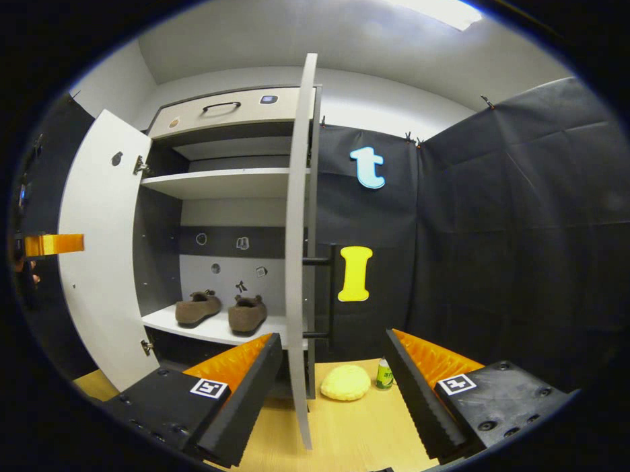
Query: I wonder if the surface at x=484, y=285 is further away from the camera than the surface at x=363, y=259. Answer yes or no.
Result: No
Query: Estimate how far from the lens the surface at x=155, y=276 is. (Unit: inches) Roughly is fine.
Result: Estimated at 22 inches.
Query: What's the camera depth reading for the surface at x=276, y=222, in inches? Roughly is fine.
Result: That's 29 inches.
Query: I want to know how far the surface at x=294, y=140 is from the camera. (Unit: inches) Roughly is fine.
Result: Roughly 8 inches from the viewpoint.
